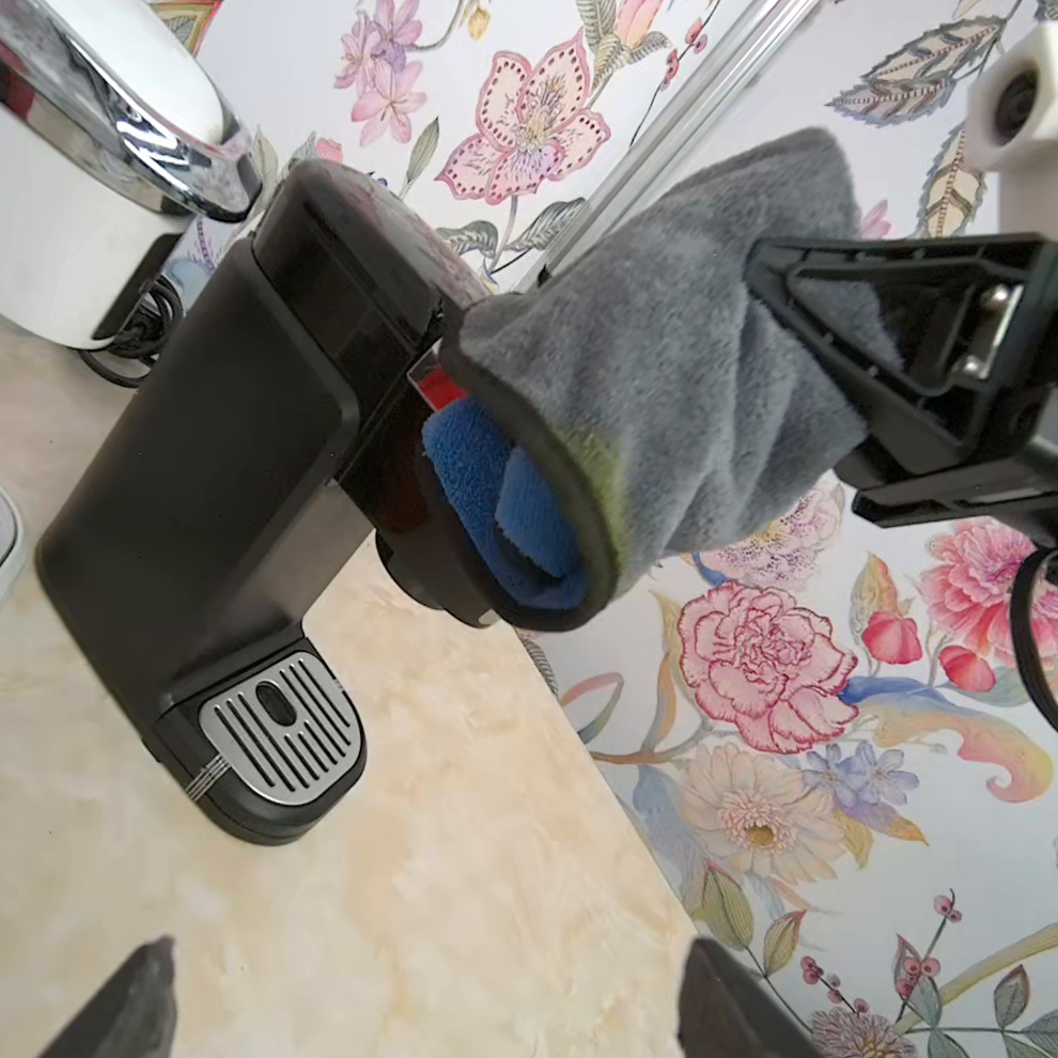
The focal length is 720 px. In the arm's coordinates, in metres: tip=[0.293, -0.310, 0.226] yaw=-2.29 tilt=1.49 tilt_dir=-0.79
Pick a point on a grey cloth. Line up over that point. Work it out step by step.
Grey cloth: pixel (667, 403)
Where the gripper would land: below the image
Offset right in the image ≈ 0.035 m
Offset up in the image ≈ 0.141 m
Image right, in the arm's axes = (cos(yaw), sin(yaw)) = (cos(-2.29), sin(-2.29)) = (-0.659, -0.752)
Image up, in the arm's axes = (-sin(yaw), cos(yaw)) = (0.752, -0.659)
Move = offset right × image right + offset up × image up = 0.035 × (-0.659, -0.752) + 0.141 × (0.752, -0.659) = (0.083, -0.119) m
Goal = tip + move = (0.293, -0.310) + (0.083, -0.119) = (0.376, -0.429) m
Length of the move = √(0.083² + (-0.119)²) = 0.145 m
Lined up before moving (within 0.02 m)? 0.145 ≥ 0.02, so no
